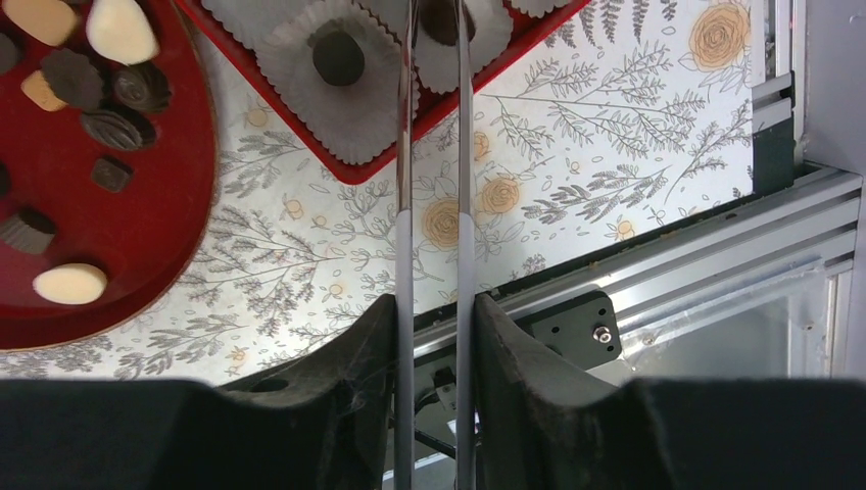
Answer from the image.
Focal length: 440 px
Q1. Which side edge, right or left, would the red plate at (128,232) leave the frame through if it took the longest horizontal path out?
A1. Right

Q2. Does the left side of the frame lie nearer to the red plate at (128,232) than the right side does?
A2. Yes

